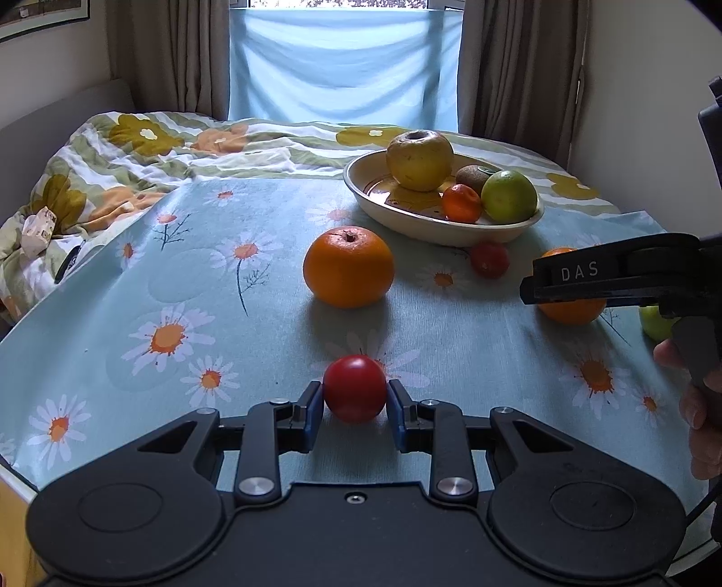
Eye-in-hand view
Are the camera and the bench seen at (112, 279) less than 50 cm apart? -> Yep.
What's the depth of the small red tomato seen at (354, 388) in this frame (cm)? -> Roughly 14.0 cm from the viewpoint.
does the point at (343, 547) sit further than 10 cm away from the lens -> Nope.
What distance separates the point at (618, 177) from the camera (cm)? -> The camera is 89.1 cm from the point at (618, 177).
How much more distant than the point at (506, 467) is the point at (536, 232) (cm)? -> Depth difference is 23.3 cm.
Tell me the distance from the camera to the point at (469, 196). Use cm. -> Maybe 27.7 cm.
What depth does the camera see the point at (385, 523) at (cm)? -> 5.3 cm, roughly.
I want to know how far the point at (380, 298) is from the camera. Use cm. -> It's about 21.7 cm away.
